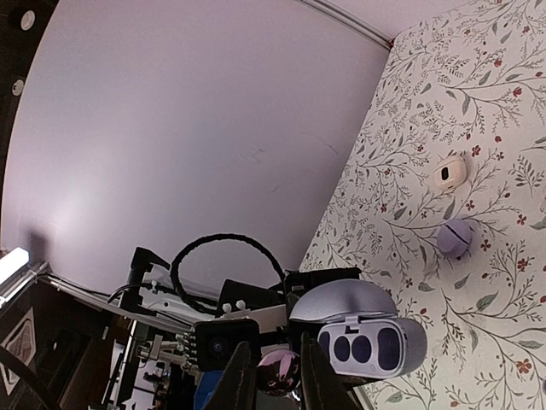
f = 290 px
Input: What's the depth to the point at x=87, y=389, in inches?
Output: ~142.4 in
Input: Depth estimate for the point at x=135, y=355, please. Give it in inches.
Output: ~34.0 in
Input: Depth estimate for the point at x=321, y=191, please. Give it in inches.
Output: ~31.6 in
